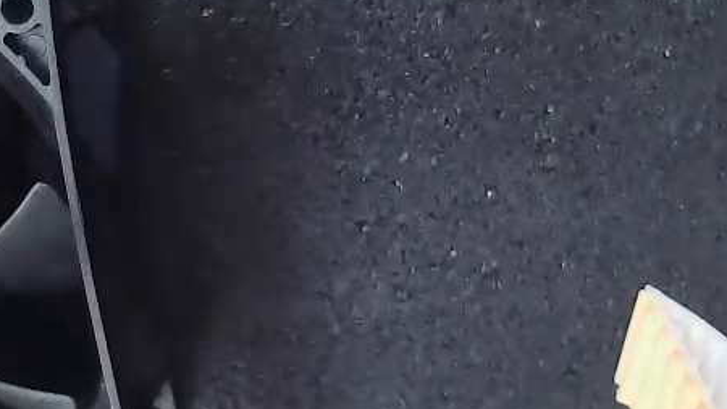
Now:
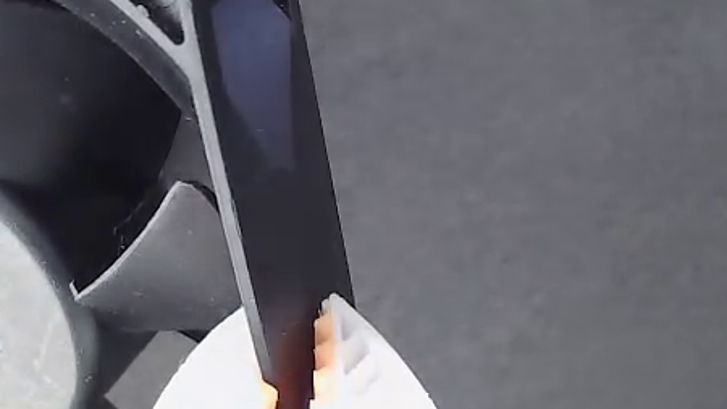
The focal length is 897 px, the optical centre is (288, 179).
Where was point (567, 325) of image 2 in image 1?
out of view
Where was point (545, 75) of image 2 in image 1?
out of view
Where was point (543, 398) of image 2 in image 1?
out of view
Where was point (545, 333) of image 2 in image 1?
out of view
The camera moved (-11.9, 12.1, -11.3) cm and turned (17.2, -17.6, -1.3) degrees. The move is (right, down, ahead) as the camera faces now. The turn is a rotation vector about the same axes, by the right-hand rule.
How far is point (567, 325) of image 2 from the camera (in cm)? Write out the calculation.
Match in image 1: out of view, so can't triangulate
Depth by eye ≈ 28.3 cm
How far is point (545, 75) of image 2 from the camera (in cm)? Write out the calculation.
Match in image 1: out of view, so can't triangulate
Depth by eye ≈ 28.1 cm
